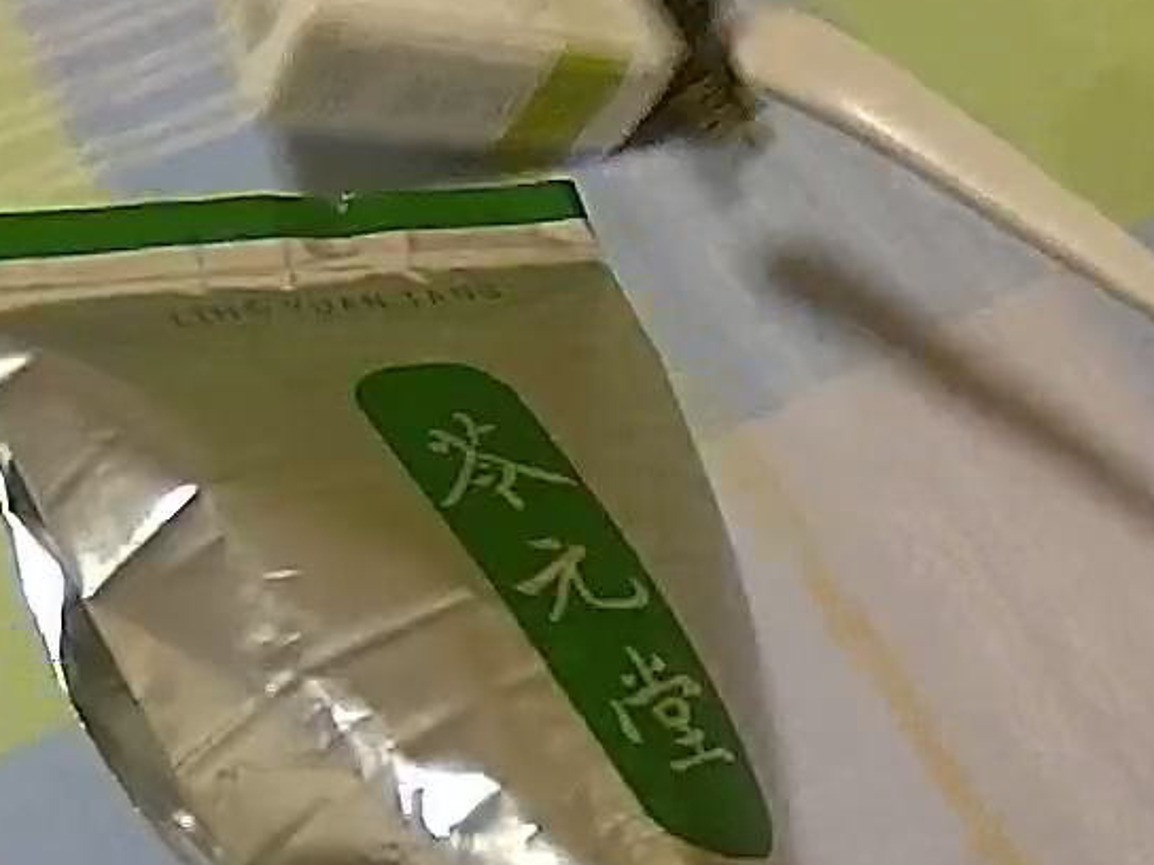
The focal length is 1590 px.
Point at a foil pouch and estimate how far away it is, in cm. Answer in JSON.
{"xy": [368, 539], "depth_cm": 13.7}
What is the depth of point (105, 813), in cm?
22.0
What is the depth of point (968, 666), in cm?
23.7
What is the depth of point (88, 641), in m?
0.14
